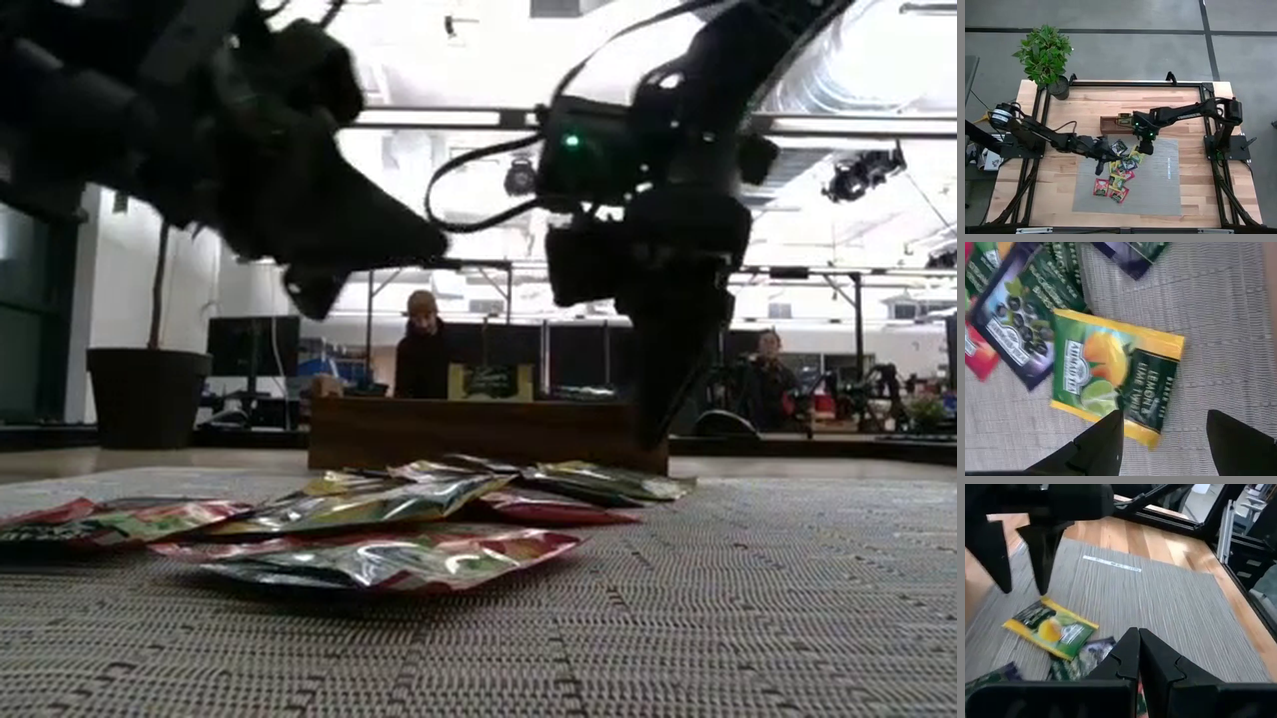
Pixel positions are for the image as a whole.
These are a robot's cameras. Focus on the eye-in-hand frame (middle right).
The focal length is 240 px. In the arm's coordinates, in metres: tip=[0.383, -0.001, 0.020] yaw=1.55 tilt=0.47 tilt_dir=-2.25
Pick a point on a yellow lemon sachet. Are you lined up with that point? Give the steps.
Yellow lemon sachet: pixel (1116, 385)
Going straight down, the gripper lands at: (1180, 410)
Offset right in the picture ≈ -0.034 m
Offset up in the picture ≈ 0.012 m
Picture right, in the arm's axes = (cos(yaw), sin(yaw)) = (cos(1.55), sin(1.55)) = (0.021, 1.000)
Picture up, in the arm's axes = (-sin(yaw), cos(yaw)) = (-1.000, 0.021)
Move = offset right × picture right + offset up × picture up = -0.034 × (0.021, 1.000) + 0.012 × (-1.000, 0.021) = (-0.013, -0.034) m
New position = tip + move = (0.383, -0.001) + (-0.013, -0.034) = (0.370, -0.035) m
Length of the move = √((-0.013)² + (-0.034)²) = 0.036 m
Lined up (within 0.02 m)? 0.036 ≥ 0.02, so no
